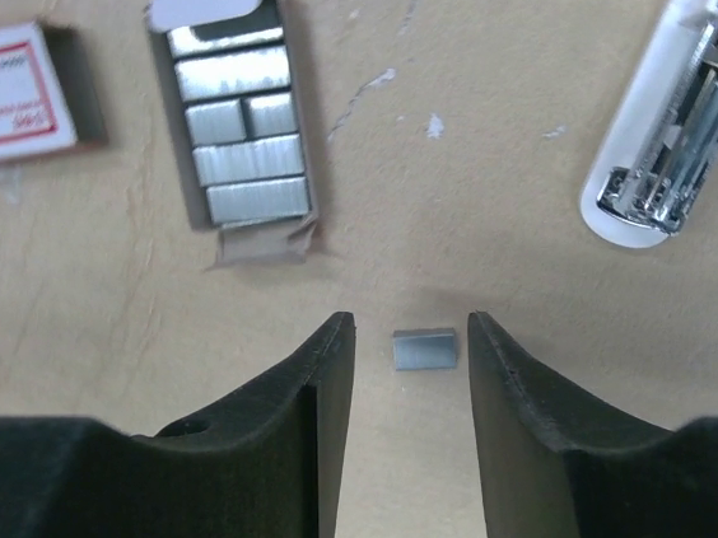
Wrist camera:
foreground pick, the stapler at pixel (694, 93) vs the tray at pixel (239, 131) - the stapler
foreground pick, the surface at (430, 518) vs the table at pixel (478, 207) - the table at pixel (478, 207)
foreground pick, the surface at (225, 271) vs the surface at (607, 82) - the surface at (607, 82)
